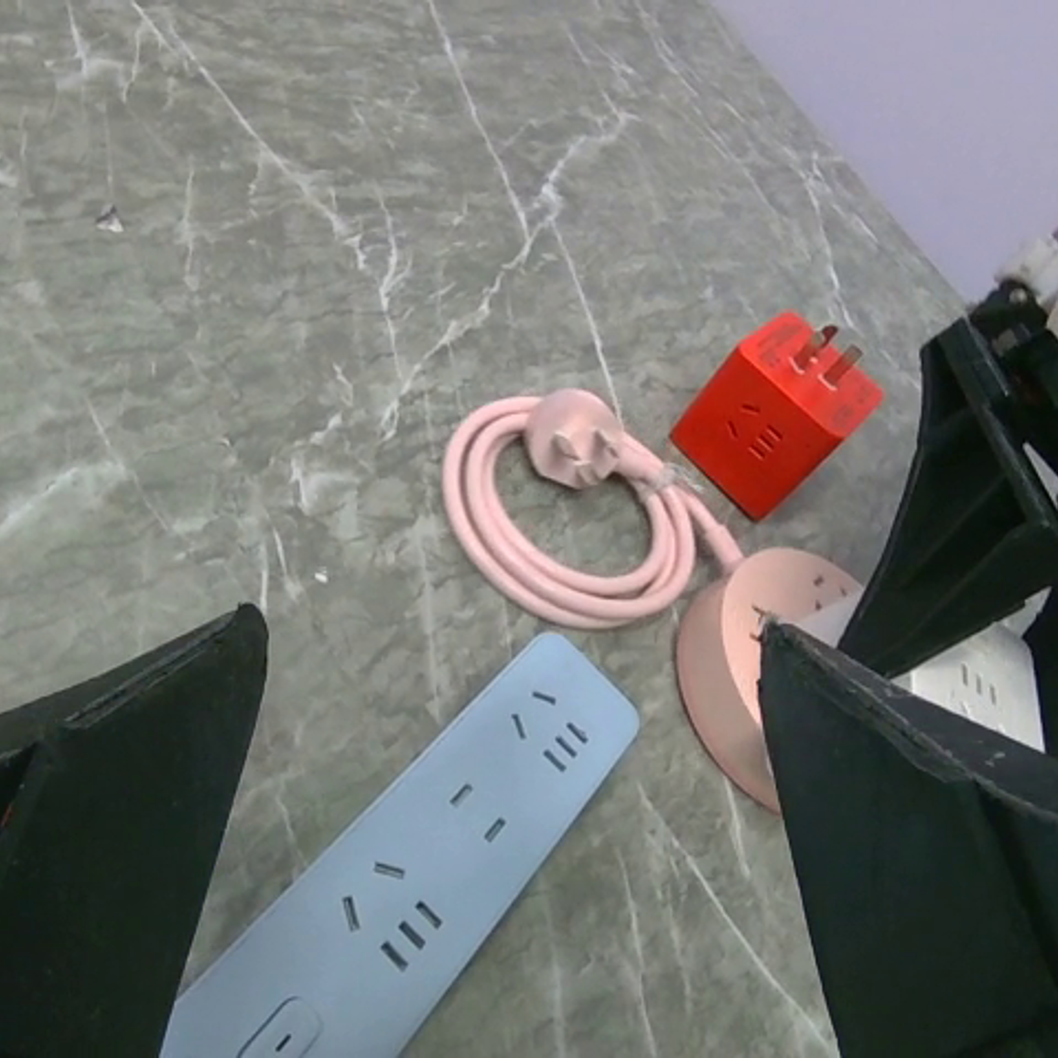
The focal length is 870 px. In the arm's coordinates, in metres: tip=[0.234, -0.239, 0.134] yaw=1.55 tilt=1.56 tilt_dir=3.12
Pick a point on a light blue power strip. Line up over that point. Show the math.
Light blue power strip: pixel (342, 968)
Going straight down, the gripper lands at: (317, 845)
Error right in the image ≈ 0.005 m
Error up in the image ≈ -0.035 m
Image right, in the arm's axes = (cos(yaw), sin(yaw)) = (cos(1.55), sin(1.55)) = (0.021, 1.000)
Image up, in the arm's axes = (-sin(yaw), cos(yaw)) = (-1.000, 0.021)
Move = error right * image right + error up * image up = 0.005 * (0.021, 1.000) + (-0.035) * (-1.000, 0.021) = (0.035, 0.004) m
Goal = tip + move = (0.234, -0.239) + (0.035, 0.004) = (0.269, -0.235) m
Distance to move = sqrt(0.035^2 + 0.004^2) = 0.035 m
Lined up to begin with (within 0.02 m)? 0.035 >= 0.02, so no
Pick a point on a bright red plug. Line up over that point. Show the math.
Bright red plug: pixel (790, 395)
Going straight down, the gripper lands at: (317, 845)
Error right in the image ≈ 0.143 m
Error up in the image ≈ 0.188 m
Image right, in the arm's axes = (cos(yaw), sin(yaw)) = (cos(1.55), sin(1.55)) = (0.021, 1.000)
Image up, in the arm's axes = (-sin(yaw), cos(yaw)) = (-1.000, 0.021)
Move = error right * image right + error up * image up = 0.143 * (0.021, 1.000) + 0.188 * (-1.000, 0.021) = (-0.185, 0.147) m
Goal = tip + move = (0.234, -0.239) + (-0.185, 0.147) = (0.049, -0.092) m
Distance to move = sqrt((-0.185)^2 + 0.147^2) = 0.236 m
Lined up to begin with (within 0.02 m)? 0.236 >= 0.02, so no
